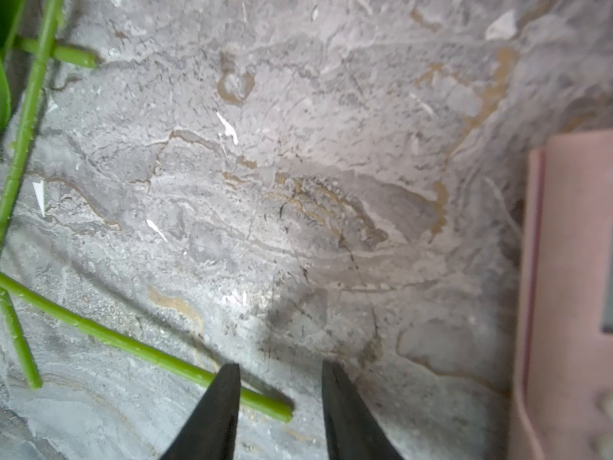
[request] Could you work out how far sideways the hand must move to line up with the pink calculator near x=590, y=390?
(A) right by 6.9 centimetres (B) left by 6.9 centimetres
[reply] A
